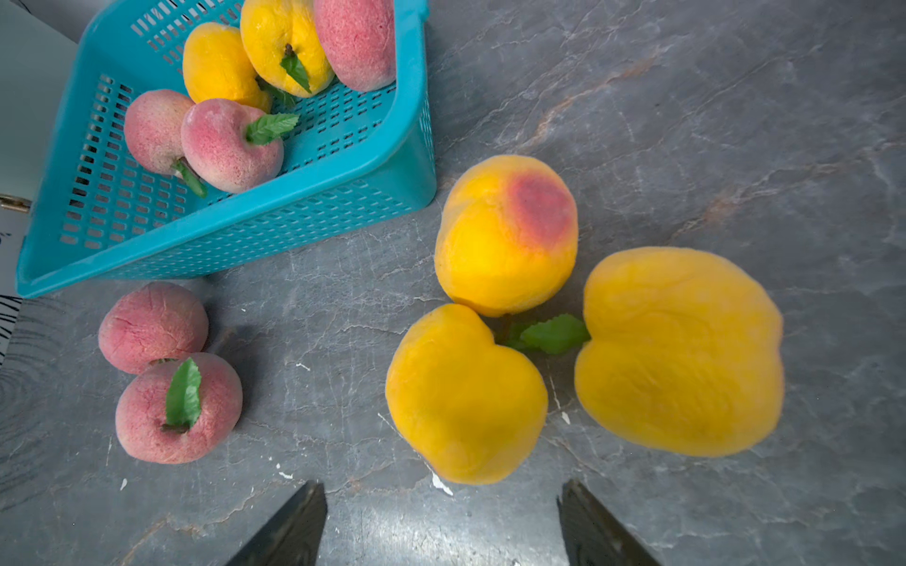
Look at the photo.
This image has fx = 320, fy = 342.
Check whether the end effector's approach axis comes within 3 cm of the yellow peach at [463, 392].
yes

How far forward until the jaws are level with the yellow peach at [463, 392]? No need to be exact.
0.04 m.

